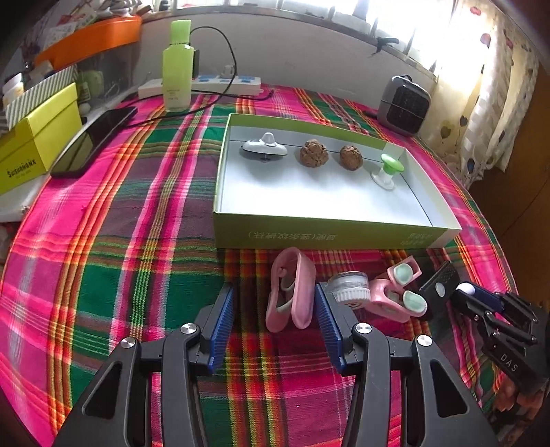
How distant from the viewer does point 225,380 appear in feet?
0.31

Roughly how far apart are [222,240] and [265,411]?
108 millimetres

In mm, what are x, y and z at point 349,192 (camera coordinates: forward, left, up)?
(205, -76, 42)

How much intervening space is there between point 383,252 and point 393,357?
0.388 feet

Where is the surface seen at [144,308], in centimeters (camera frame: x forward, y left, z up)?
(10.8, 8.1, -4.7)

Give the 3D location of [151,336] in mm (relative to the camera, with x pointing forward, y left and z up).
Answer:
(100, 73, -61)

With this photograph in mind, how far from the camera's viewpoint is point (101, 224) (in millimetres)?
134

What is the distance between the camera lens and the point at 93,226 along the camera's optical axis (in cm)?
13.1

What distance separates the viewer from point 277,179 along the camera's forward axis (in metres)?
0.20

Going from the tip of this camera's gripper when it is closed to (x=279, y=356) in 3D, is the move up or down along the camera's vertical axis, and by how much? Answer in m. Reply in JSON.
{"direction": "down", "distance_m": 0.036}

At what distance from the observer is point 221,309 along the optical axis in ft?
0.30

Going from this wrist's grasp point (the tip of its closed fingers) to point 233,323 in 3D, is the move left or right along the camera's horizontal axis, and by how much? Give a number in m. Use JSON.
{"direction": "left", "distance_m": 0.024}

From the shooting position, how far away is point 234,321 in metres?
0.12

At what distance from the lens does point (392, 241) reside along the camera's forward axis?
15.6 cm

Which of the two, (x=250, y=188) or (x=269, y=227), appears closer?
(x=269, y=227)

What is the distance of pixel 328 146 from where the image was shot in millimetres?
239

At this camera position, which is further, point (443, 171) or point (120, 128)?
point (443, 171)

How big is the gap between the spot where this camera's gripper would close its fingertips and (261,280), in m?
0.01

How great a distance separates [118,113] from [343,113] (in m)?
0.42

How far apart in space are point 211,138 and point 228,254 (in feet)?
0.51

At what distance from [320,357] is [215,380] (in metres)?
0.06

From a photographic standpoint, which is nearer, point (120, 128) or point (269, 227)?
point (269, 227)

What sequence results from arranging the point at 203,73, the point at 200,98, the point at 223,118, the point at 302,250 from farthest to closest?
the point at 203,73 → the point at 200,98 → the point at 223,118 → the point at 302,250

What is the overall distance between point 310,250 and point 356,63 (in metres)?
0.62

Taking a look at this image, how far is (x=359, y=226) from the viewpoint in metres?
0.13

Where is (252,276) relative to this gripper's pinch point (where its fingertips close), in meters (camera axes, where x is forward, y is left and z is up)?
(0.005, 0.015, 0.007)

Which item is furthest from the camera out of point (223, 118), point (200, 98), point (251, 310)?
point (200, 98)
